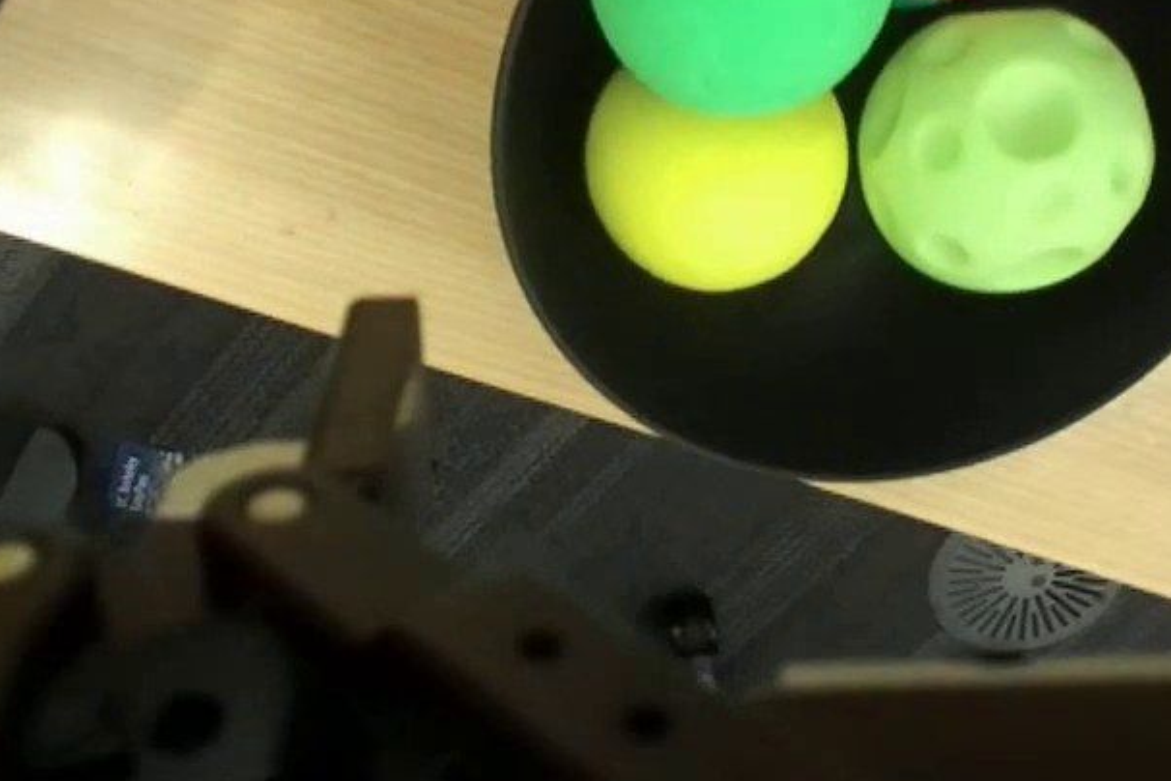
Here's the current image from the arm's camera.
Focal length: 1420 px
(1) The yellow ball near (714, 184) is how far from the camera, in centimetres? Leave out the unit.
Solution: 30.3
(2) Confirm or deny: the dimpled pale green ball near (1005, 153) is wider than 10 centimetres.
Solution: no
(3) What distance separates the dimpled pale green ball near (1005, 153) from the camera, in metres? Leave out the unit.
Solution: 0.299
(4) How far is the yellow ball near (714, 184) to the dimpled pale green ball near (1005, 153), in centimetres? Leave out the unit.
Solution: 6.2
